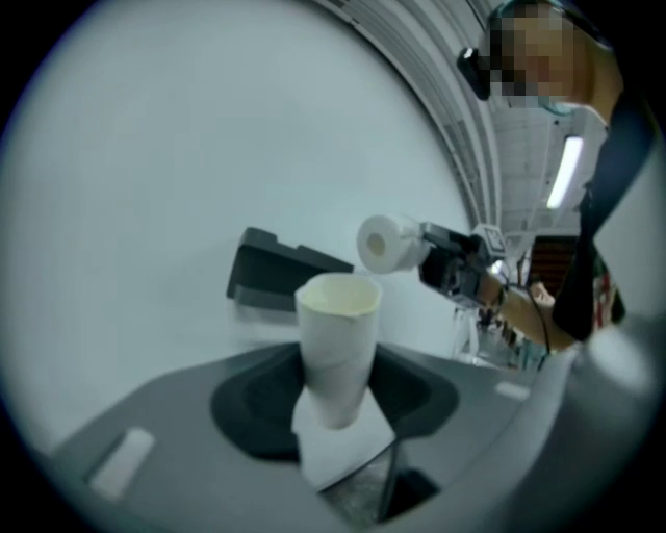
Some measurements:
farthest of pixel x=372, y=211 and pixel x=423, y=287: pixel x=423, y=287
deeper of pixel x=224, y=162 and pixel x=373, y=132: pixel x=373, y=132
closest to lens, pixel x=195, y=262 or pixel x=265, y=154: pixel x=195, y=262
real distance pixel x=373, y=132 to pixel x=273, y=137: 37.9 cm
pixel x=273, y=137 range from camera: 24.3 cm
